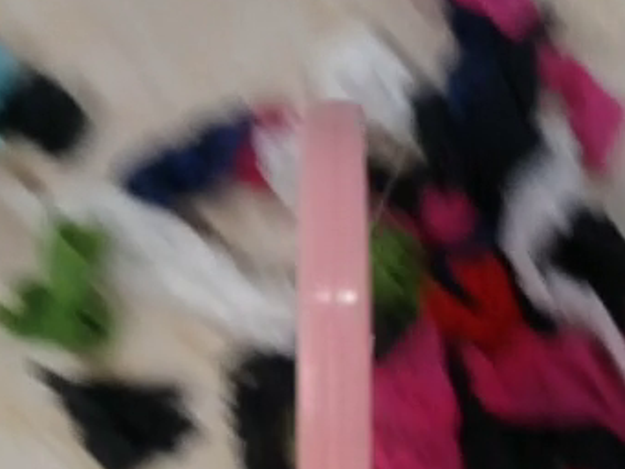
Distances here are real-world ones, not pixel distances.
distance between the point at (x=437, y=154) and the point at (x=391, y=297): 5.8 cm
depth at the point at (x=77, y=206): 35.8 cm
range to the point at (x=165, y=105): 37.1 cm
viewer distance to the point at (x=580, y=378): 32.2 cm
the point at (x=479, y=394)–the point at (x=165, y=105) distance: 16.7 cm
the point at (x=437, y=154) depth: 34.7 cm
